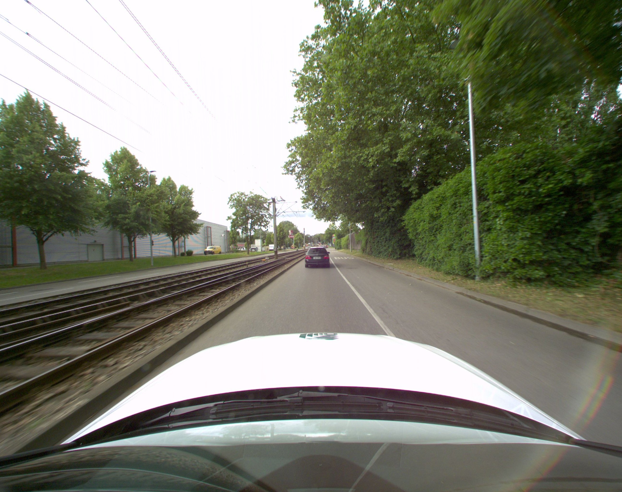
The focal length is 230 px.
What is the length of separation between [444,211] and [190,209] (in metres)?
40.3

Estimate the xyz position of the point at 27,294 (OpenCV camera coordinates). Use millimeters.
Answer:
(-13336, 2269, 10790)

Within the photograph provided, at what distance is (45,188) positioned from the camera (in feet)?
56.3

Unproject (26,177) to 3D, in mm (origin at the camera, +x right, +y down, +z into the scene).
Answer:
(-20169, -4621, 16262)

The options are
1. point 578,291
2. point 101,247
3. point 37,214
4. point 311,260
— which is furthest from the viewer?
point 101,247

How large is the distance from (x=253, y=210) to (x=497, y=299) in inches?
2084

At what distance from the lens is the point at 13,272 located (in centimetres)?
1732

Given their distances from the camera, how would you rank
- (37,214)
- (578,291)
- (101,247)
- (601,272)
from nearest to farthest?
1. (578,291)
2. (601,272)
3. (37,214)
4. (101,247)

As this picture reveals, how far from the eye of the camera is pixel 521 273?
6.43 m

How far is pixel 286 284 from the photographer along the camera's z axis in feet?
31.4

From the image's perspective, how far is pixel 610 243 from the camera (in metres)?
6.10

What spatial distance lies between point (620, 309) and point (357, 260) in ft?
64.6

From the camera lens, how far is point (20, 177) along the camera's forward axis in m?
16.6

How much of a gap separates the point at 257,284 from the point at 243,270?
703 cm

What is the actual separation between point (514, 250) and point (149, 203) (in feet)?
105

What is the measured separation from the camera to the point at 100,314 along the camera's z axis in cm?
553

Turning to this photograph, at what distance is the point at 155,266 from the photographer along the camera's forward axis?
89.3 ft

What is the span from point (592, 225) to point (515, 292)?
2.52m

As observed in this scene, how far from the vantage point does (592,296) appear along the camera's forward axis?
5071 mm

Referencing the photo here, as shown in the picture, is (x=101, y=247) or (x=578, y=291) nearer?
(x=578, y=291)

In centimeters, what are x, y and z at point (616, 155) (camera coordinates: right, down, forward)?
(705, -206, 545)

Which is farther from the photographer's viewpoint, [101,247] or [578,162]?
[101,247]

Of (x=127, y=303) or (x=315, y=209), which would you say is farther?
(x=315, y=209)
